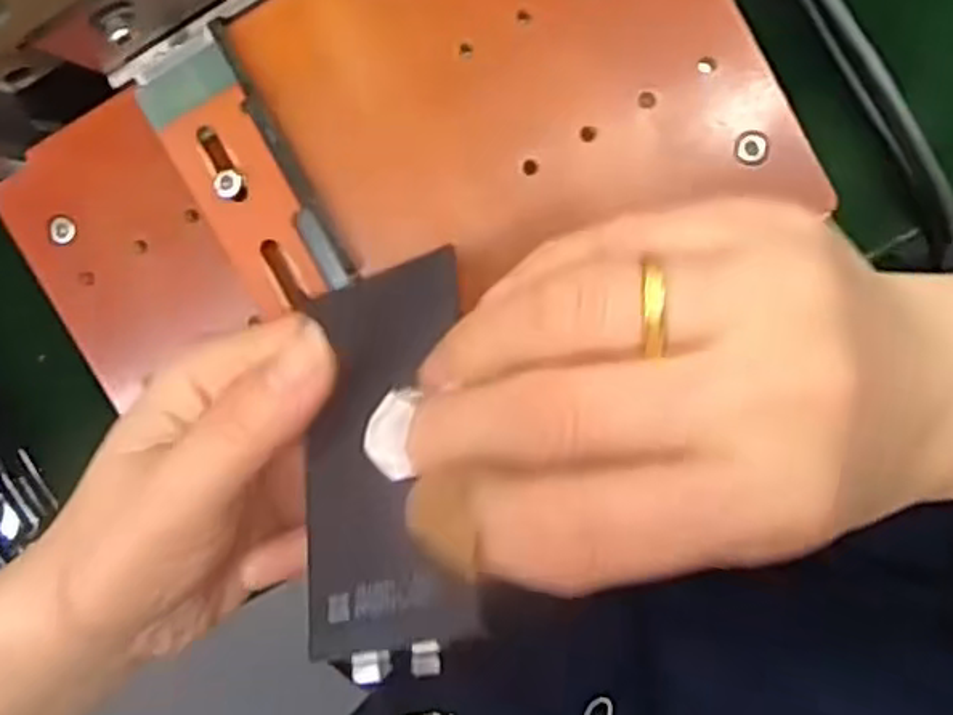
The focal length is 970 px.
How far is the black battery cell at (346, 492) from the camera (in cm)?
21.1
